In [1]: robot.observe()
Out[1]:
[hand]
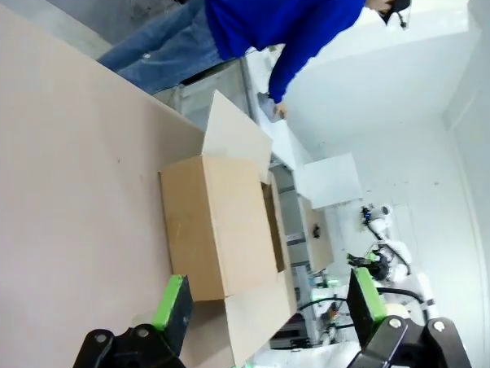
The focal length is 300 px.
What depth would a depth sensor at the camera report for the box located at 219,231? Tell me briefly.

The box located at 219,231 is at a depth of 0.485m.

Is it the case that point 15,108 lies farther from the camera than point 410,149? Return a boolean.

False

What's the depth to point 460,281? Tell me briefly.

The camera's distance to point 460,281 comes out to 2.624m.

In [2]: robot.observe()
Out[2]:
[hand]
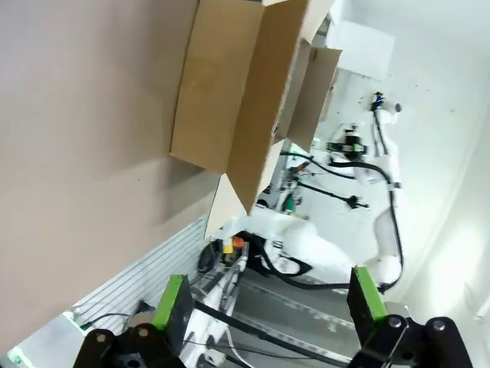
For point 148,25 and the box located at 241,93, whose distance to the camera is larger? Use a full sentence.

Of point 148,25 and the box located at 241,93, the more distant from the viewpoint is the box located at 241,93.

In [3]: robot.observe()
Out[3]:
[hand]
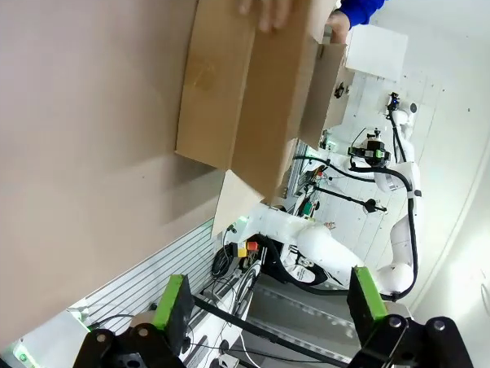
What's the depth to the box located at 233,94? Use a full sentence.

The box located at 233,94 has a depth from the camera of 0.385m.

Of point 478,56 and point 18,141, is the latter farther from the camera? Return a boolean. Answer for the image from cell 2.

False

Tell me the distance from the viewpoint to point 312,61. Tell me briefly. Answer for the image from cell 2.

The estimated depth of point 312,61 from the camera is 0.595m.

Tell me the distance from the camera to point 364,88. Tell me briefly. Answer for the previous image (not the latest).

In camera coordinates, point 364,88 has a depth of 3.017m.

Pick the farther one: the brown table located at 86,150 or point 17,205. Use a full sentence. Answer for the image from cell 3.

Of the two, the brown table located at 86,150 and point 17,205, the farther is the brown table located at 86,150.

